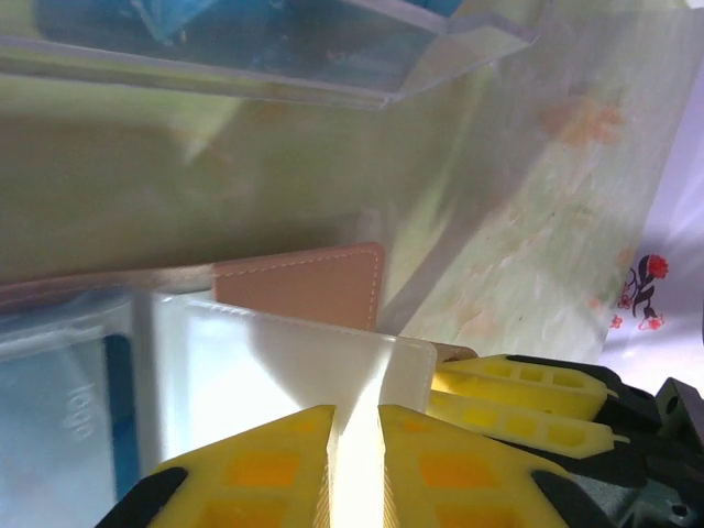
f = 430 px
Q: The thin rectangular card seen at (116, 407) is less than 2 inches from camera, true? Yes or no?
A: No.
Q: The spot at pixel (363, 70) is less than 7.4 inches from camera, true? Yes or no?
A: Yes.
Q: The spot at pixel (661, 272) is less than 9 inches from camera, true? Yes or no?
A: No.
Q: The spot at pixel (204, 341) is less than 2 inches from camera, true? Yes or no?
A: No.
Q: The spot at pixel (24, 134) is less than 4.6 inches from camera, true? Yes or no?
A: Yes.
Q: The spot at pixel (548, 139) is less than 5.8 inches from camera, true? Yes or no?
A: No.
Q: Looking at this photo, what's the depth of the spot at pixel (262, 273) in inches?
A: Looking through the camera, the spot at pixel (262, 273) is about 4.4 inches away.
